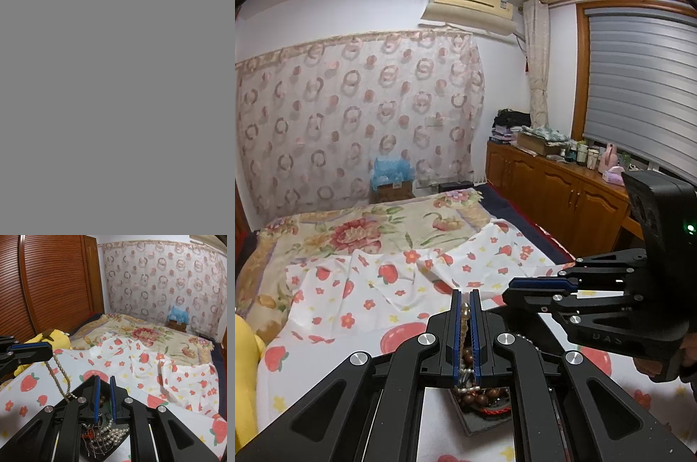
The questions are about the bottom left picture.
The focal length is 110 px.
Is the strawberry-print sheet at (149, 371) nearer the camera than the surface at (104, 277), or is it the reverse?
the strawberry-print sheet at (149, 371)
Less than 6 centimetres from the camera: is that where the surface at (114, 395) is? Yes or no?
no
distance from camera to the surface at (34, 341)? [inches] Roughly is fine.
about 22 inches
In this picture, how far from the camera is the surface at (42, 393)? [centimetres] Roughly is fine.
about 23 centimetres
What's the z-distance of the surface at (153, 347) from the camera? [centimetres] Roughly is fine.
about 84 centimetres
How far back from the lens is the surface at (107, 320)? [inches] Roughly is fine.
about 48 inches
